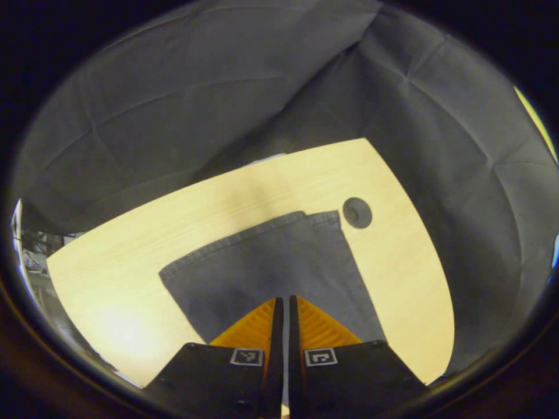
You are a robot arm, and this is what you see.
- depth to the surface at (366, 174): 333 mm
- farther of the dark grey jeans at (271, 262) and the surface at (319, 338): the dark grey jeans at (271, 262)
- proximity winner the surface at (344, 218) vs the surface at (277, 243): the surface at (277, 243)
